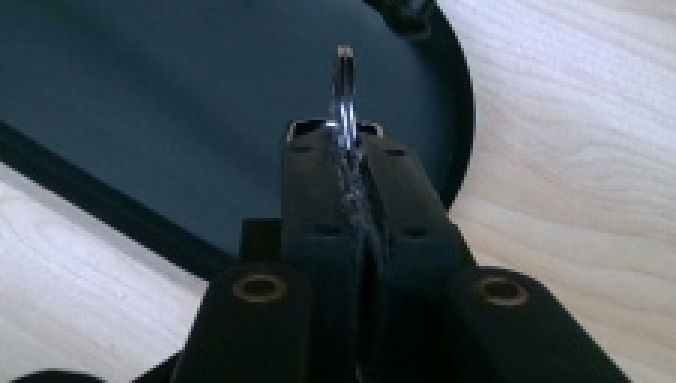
Where along the depth axis is pixel x=37, y=184, counting from the camera? 11.3 inches
What's the depth to pixel x=49, y=345? 11.6 inches
At what distance from the camera does the black oval tray near x=94, y=43 appear? 11.4 inches
Checking: how far is pixel x=372, y=264 from my camera right now? 3.4 inches
